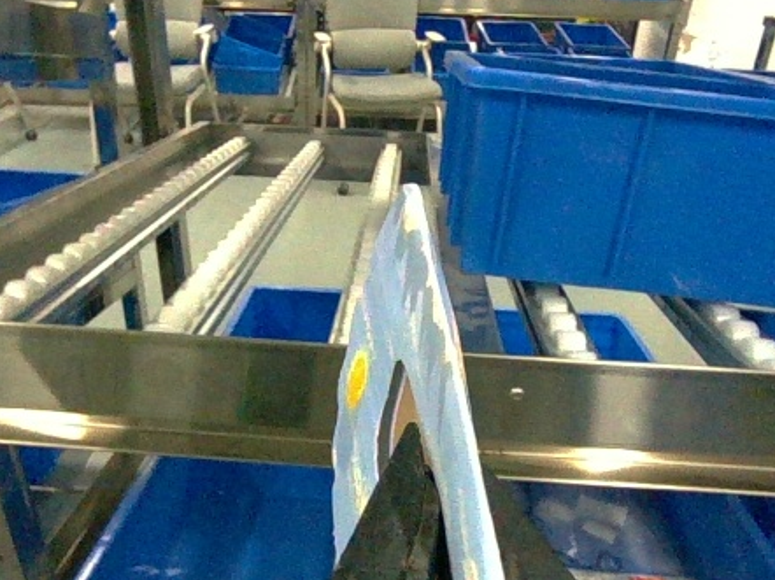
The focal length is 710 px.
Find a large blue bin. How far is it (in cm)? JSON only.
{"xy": [667, 181], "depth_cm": 57.4}
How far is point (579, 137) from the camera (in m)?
0.564
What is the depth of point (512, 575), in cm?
7.0
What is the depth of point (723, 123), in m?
0.549
